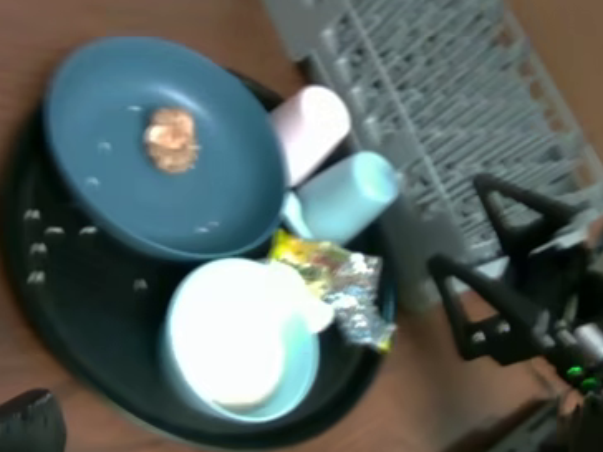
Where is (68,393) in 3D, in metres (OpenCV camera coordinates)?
(-0.149, 0.107, 0.349)

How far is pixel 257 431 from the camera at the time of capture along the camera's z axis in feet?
1.331

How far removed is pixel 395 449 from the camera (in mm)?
483

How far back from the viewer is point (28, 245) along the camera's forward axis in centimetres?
37.0

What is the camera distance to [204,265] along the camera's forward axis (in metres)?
0.414

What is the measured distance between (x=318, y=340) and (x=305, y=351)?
2.35 inches

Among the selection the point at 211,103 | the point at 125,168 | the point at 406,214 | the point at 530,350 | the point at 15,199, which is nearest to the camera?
the point at 530,350

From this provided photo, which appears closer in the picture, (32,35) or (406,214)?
(32,35)

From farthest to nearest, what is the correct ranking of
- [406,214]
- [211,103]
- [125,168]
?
[406,214]
[211,103]
[125,168]

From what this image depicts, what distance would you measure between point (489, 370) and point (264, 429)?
32.4 cm

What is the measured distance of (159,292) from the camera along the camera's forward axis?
0.414 m

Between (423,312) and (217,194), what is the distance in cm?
26.6

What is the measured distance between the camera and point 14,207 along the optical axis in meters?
0.371

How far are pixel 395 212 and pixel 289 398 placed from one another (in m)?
0.248

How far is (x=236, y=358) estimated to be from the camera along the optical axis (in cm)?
41.3

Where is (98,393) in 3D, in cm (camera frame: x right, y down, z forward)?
(-12.8, 10.6, 34.3)

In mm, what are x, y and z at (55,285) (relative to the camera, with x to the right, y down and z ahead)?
(-167, 41, 370)

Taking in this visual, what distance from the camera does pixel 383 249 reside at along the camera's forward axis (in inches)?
22.49

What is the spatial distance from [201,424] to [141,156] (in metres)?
0.221

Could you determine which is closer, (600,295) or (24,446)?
(24,446)

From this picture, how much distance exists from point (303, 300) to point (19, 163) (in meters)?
0.243

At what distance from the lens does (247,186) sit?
1.615ft
